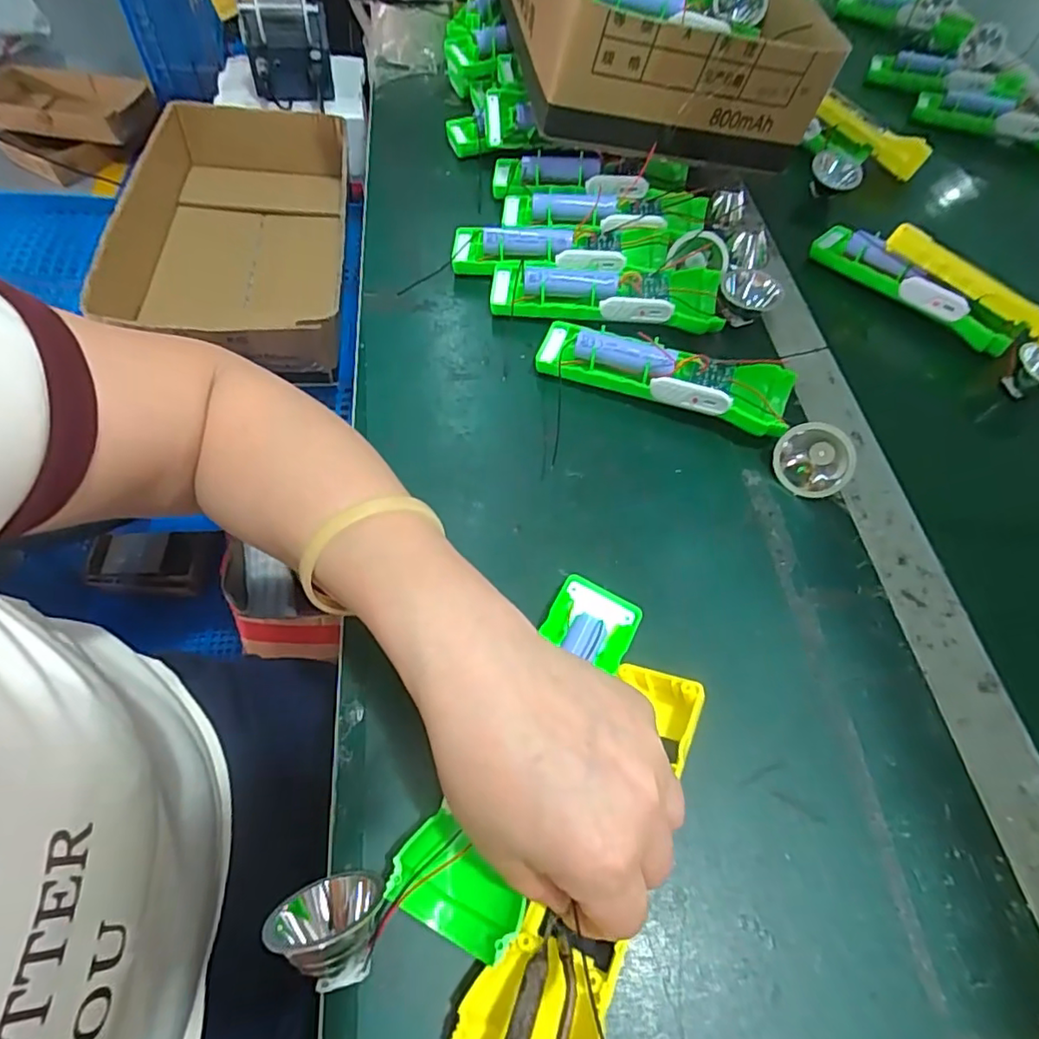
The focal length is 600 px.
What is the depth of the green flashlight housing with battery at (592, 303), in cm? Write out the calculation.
Opposite edges: (489, 293), (718, 302)
Real size ≈ 16.5 cm
Size in pixels = √((718 − 489)² + (302 − 293)²) = 229 px
Distance = focal length × real size / size in pixels = 600 × 16.5 / 229 = 43.2 cm
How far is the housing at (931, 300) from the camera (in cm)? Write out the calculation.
Opposite edges: (832, 226), (1027, 332)
Real size ≈ 17.3 cm
Size in pixels = √((1027 − 832)² + (332 − 226)²) = 222 px
Distance = focal length × real size / size in pixels = 600 × 17.3 / 222 = 46.8 cm
